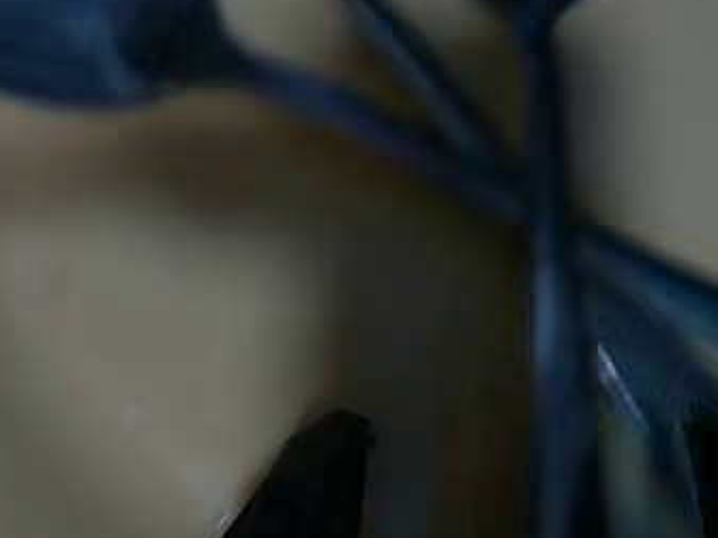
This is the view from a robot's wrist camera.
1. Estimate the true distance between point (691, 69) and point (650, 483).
2.3 in
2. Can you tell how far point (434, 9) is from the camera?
4.6 in
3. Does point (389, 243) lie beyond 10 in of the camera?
no
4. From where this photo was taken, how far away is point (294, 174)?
4.6 in
